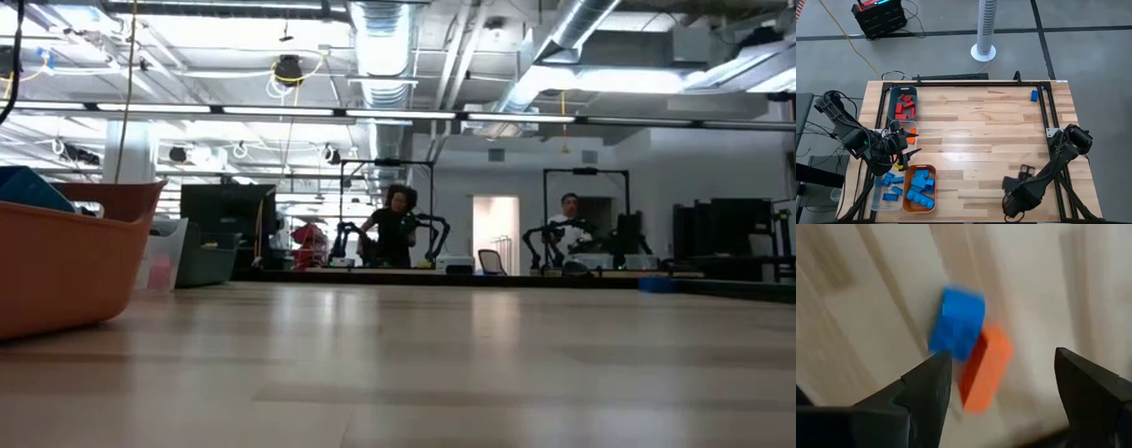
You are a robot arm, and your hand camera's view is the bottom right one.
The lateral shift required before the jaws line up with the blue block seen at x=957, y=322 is 26 mm left.
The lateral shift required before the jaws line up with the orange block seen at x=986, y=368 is 6 mm left.
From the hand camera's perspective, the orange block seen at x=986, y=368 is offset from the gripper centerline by 39 mm down.
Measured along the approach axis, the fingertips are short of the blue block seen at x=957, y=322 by 59 mm.
